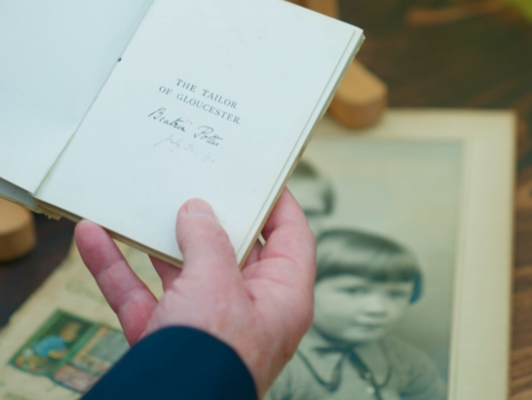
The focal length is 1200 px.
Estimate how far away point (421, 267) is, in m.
0.66
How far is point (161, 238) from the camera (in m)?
0.51
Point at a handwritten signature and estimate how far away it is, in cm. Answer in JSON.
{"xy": [181, 127], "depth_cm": 52.0}
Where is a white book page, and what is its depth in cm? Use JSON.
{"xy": [203, 112], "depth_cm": 52.1}
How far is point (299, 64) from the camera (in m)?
0.52
